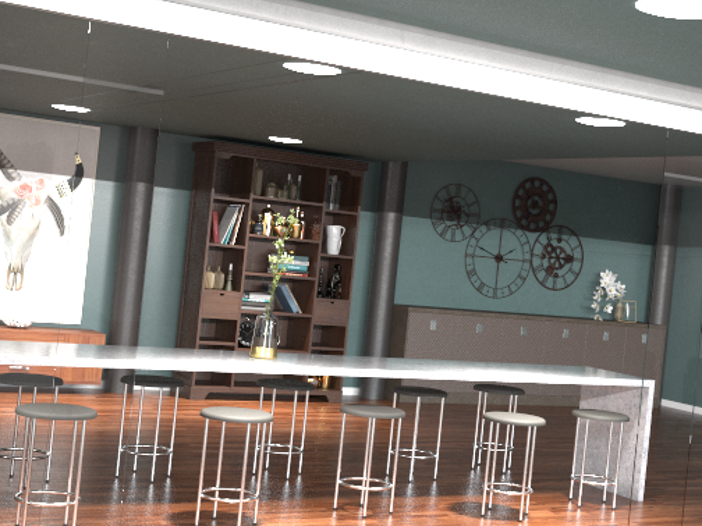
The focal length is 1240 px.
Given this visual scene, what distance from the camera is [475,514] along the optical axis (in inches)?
247

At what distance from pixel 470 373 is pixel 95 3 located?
10.9ft

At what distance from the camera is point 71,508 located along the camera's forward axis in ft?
12.3

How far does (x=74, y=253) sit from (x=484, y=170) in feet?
26.0

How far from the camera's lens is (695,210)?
4824 millimetres

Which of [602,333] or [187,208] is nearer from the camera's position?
[187,208]

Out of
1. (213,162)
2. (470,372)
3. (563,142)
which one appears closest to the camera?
(470,372)

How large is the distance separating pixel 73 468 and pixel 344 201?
679 cm

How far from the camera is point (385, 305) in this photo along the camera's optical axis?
1063 centimetres

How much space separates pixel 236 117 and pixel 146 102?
4.20m

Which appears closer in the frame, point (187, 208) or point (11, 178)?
point (11, 178)

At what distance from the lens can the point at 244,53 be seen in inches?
200

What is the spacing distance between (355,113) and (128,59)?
3.25 metres

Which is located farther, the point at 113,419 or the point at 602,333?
the point at 602,333

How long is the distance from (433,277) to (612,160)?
6.49 ft

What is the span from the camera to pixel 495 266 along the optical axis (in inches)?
450

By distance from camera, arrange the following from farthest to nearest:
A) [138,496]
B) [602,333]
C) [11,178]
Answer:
[602,333], [138,496], [11,178]

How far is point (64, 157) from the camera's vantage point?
365cm

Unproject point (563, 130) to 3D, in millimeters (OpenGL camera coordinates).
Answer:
(1146, 719, -6590)

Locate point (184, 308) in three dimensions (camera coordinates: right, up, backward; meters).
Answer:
(-1.30, -0.36, -9.89)

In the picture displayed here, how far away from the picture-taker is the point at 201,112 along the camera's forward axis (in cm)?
782

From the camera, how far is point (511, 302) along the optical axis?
1154 centimetres

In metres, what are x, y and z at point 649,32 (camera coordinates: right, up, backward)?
(0.90, 0.70, -3.67)
